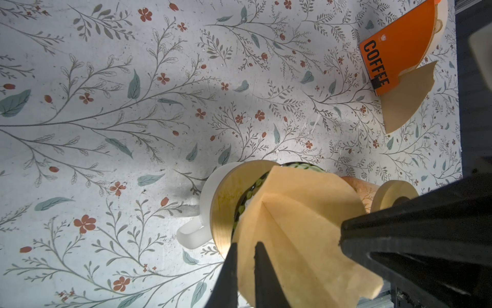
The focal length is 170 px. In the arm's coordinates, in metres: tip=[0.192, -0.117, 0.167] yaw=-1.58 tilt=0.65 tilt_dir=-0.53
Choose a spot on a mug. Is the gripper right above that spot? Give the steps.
Mug: pixel (193, 233)
Where the gripper would land: (220, 224)
Offset right in the image ≈ -0.019 m
Offset up in the image ≈ -0.016 m
Image right, in the arm's axes = (cos(yaw), sin(yaw)) = (cos(-1.58), sin(-1.58)) = (-0.009, -1.000)
Image up, in the arm's axes = (-sin(yaw), cos(yaw)) = (1.000, -0.009)
Move = offset right * image right + offset up * image up = -0.019 * (-0.009, -1.000) + (-0.016) * (1.000, -0.009) = (-0.016, 0.019) m
Target = tip + move = (0.192, -0.117) + (-0.016, 0.019) = (0.176, -0.098) m
Distance to move = sqrt((-0.016)^2 + 0.019^2) = 0.025 m
Lined up (within 0.02 m)? 0.025 >= 0.02, so no
